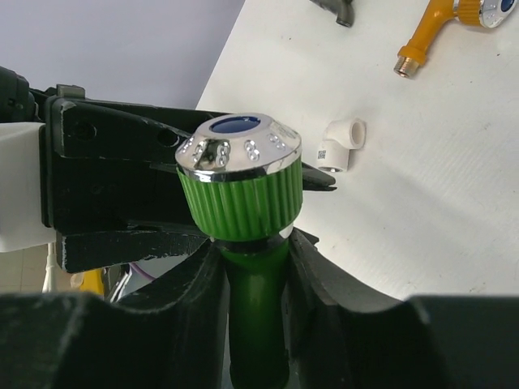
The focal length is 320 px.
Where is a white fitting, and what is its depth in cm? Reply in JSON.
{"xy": [345, 135], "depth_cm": 33.9}
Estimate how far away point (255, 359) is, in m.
0.106
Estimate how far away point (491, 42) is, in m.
0.275
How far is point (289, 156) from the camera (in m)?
0.089
